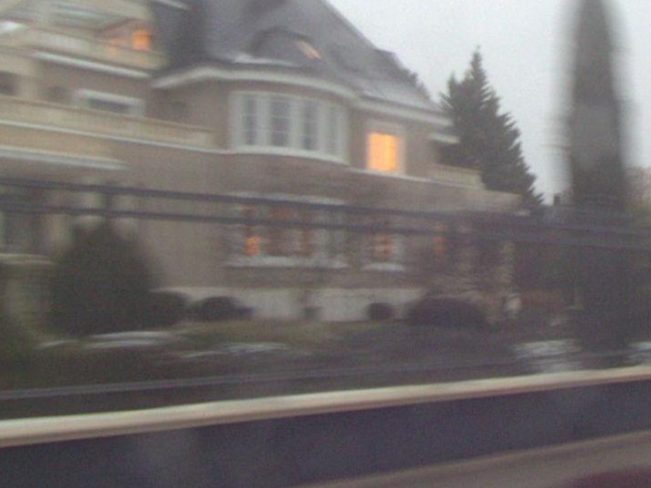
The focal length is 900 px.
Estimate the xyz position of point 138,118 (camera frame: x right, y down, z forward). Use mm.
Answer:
(-5251, -3459, 27241)

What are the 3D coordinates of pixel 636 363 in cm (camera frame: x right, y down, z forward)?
(364, 135, 1015)

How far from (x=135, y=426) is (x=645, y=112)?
7.04 m

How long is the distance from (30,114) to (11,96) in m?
0.62

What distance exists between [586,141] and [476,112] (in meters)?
59.0

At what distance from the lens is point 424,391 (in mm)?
6807

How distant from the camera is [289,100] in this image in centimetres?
2934

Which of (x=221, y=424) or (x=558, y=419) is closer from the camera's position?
(x=221, y=424)

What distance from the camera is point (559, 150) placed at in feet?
34.1

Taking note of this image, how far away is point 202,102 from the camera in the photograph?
29151 mm

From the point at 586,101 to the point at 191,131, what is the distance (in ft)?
64.5

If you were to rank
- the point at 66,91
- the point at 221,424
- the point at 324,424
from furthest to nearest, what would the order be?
the point at 66,91 → the point at 324,424 → the point at 221,424

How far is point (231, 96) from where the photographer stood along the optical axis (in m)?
29.1

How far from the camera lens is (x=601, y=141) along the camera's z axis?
10180 mm

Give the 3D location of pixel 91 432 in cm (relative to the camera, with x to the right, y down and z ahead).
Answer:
(-133, 105, 542)

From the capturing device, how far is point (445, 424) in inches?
276

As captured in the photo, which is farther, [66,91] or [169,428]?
[66,91]

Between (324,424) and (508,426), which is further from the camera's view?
(508,426)

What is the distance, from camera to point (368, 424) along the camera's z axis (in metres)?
6.55

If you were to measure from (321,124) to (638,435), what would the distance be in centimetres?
2286

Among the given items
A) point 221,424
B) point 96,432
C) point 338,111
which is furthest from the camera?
point 338,111

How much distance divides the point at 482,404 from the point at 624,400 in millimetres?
1962

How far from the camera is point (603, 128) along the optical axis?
10194mm
